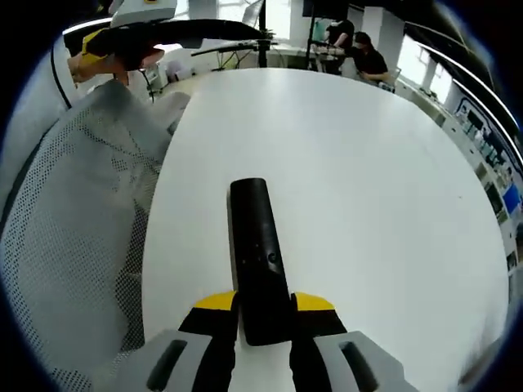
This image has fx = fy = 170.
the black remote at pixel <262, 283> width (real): 3.5 centimeters
